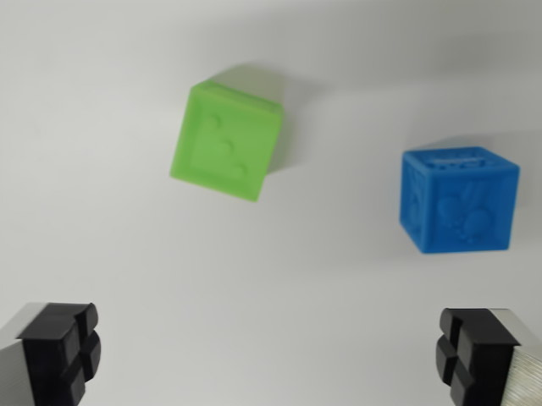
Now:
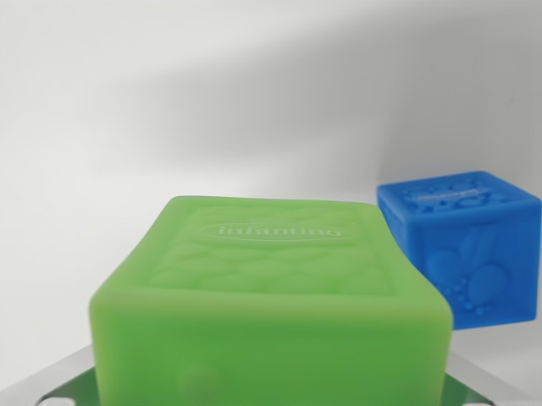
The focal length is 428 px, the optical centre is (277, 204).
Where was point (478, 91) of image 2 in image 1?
[483, 88]
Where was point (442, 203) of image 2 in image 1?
[452, 164]
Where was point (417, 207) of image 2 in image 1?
[434, 166]
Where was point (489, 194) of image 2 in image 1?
[484, 161]
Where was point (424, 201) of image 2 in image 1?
[439, 163]
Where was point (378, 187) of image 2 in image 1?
[404, 152]
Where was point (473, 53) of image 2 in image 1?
[482, 60]
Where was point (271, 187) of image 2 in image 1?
[325, 147]
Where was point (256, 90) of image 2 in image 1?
[323, 74]
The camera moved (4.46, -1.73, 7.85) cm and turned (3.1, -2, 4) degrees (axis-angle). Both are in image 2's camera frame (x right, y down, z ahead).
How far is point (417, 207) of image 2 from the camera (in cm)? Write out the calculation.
Same point in image 1: (434, 166)
Lens distortion: small
With the camera's turn undone = (434, 166) rotated by (-3.1, 2, -4) degrees = (448, 177)
Shift in x = 448 - 417 = 31 px
Pixels from centre = 448 - 277 = 171 px
Depth = (focal length * move right - pixels from centre * move ahead) / shift = (428 * 4.46 - 171 * 7.85) / 31 = (1908.88 - 1342.35) / 31 = 566.53 / 31 = 18.3 cm
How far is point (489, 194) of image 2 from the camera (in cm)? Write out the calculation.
Same point in image 1: (484, 161)
Lens distortion: small
With the camera's turn undone = (484, 161) rotated by (-3.1, 2, -4) degrees = (499, 169)
Shift in y = 169 - 194 = -25 px
Pixels from centre = 169 - 204 = -35 px
Depth = (focal length * move down - pixels from centre * move ahead) / shift = (428 * (-1.73) - (-35) * 7.85) / (-25) = (-740.44 - (-274.75)) / (-25) = -465.69 / (-25) = 18.6 cm
